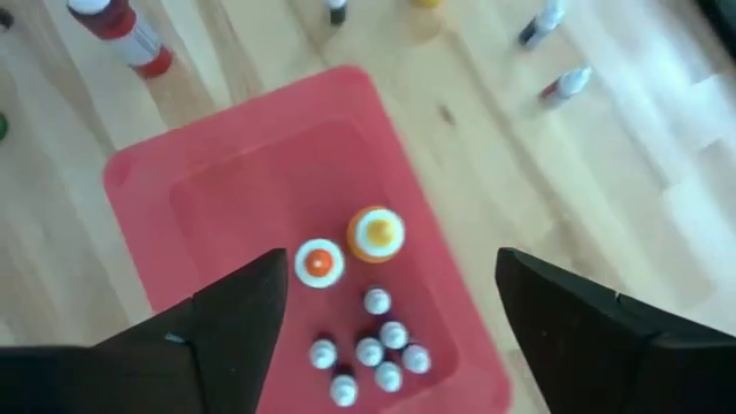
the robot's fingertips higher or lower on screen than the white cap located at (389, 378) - Higher.
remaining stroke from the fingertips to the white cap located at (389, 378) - 10.9 cm.
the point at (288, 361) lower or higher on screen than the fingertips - Lower.
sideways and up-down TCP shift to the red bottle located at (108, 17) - 18.0 cm to the left, 8.7 cm up.
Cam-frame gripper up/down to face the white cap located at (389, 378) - Down.
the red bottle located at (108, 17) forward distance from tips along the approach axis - 17.6 cm.
